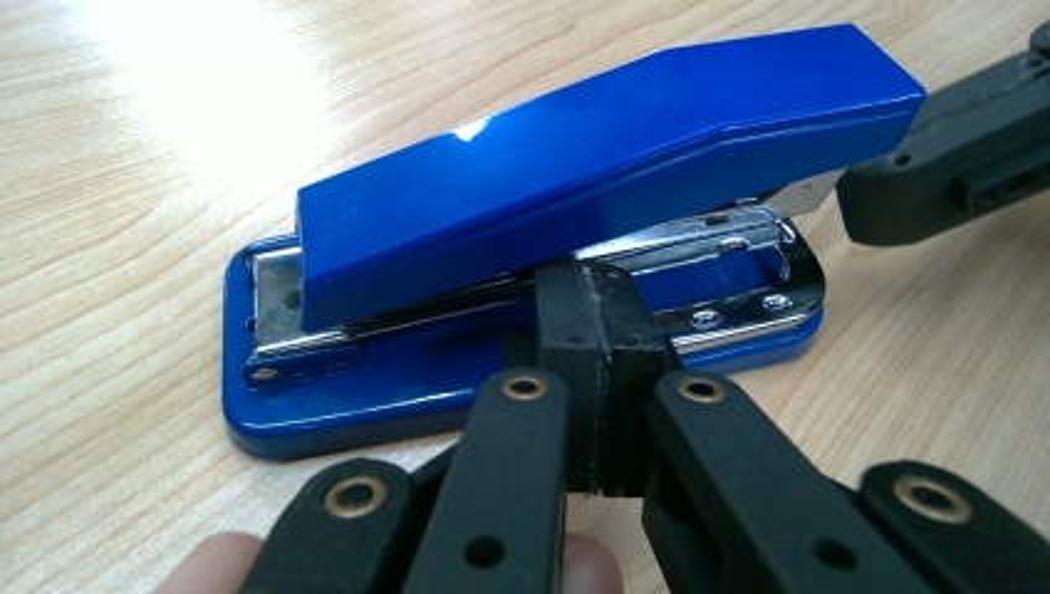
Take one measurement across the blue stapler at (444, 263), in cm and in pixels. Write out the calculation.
Physical size ≈ 12.9 cm
Endpoints: (225, 309), (834, 182)
Apparent size = √((834 − 225)² + (309 − 182)²) = 622 px
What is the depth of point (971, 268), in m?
0.150
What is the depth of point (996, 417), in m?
0.124
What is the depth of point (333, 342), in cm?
10.2
